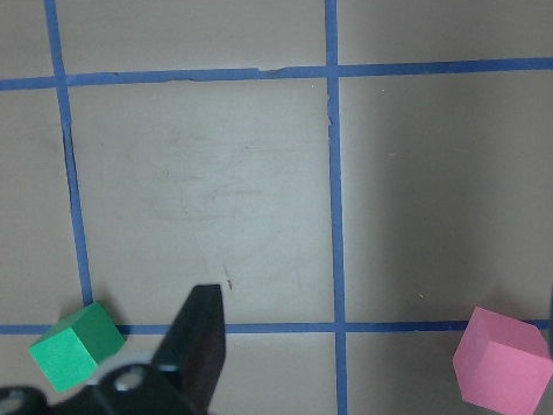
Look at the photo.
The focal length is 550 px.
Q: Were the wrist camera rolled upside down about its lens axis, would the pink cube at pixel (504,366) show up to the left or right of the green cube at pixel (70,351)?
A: Left.
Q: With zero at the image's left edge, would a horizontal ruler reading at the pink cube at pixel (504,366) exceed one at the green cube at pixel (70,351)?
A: Yes.
